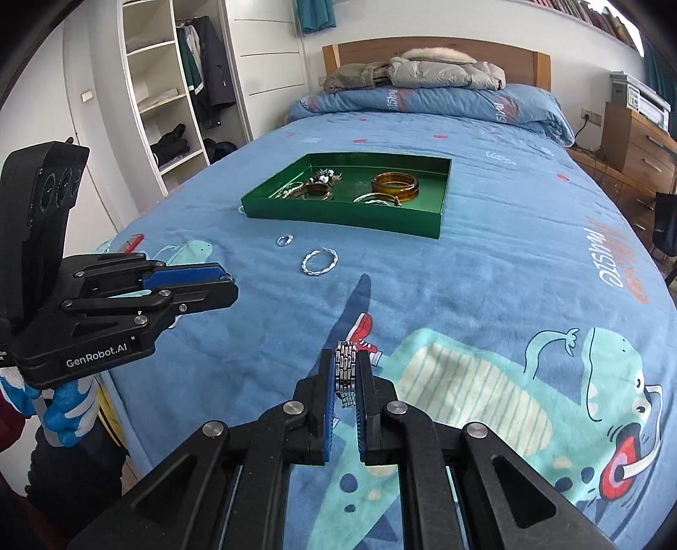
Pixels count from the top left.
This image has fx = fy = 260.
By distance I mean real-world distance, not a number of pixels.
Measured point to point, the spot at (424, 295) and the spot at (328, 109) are 141 cm apart.
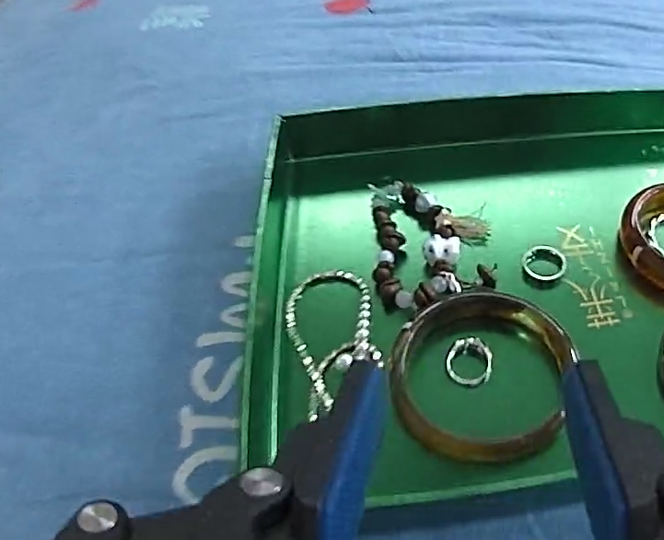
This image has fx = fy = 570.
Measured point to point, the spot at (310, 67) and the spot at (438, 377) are 27 cm apart.
